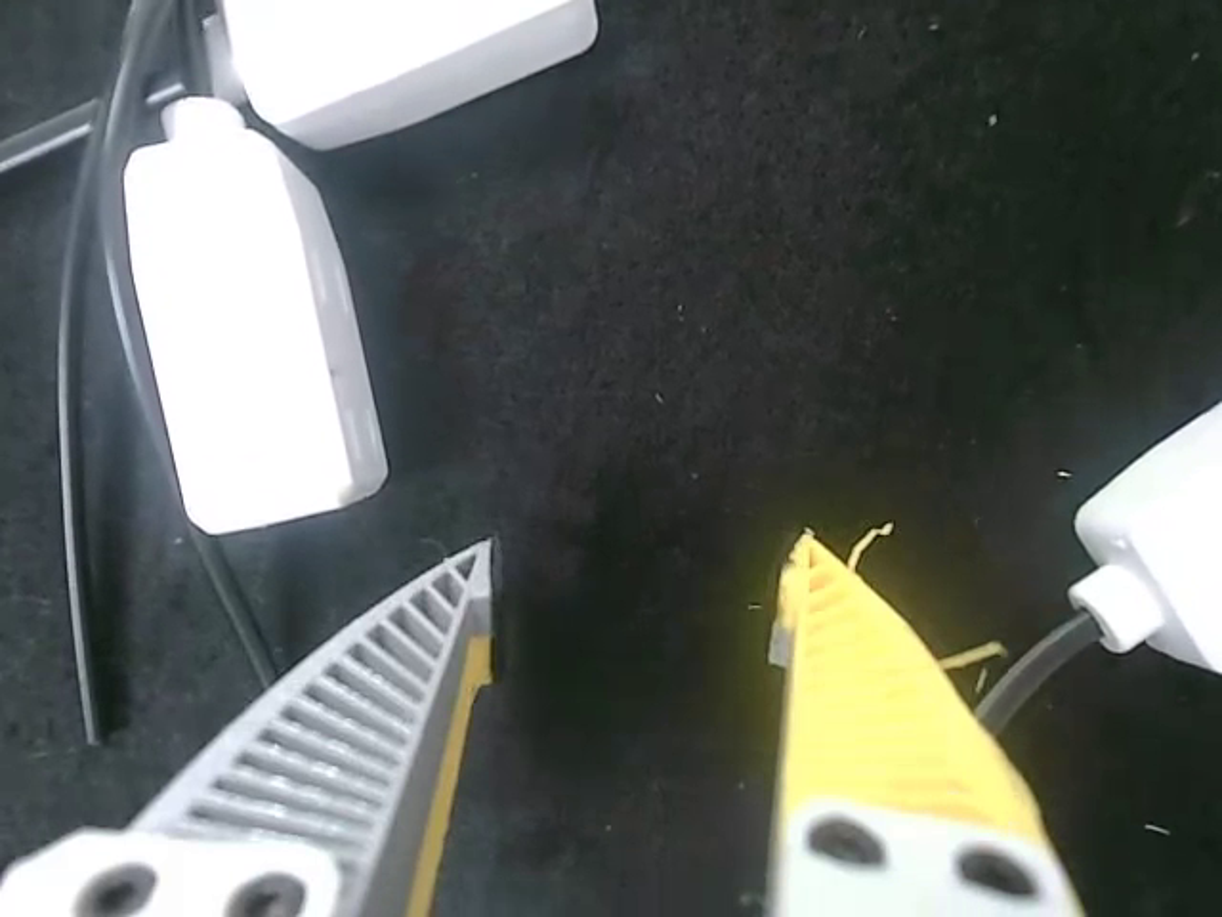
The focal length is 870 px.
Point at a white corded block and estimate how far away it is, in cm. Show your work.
Pixel: (247, 365)
Opposite edges: (191, 97), (297, 517)
Apparent size = sqrt((297 - 191)**2 + (517 - 97)**2) = 433 px
Physical size ~ 5.9 cm
Distance from the camera = focal length * physical size / apparent size = 870 * 5.9 / 433 = 11.9 cm
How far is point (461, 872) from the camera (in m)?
0.139
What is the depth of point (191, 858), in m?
0.063
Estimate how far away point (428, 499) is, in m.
0.139
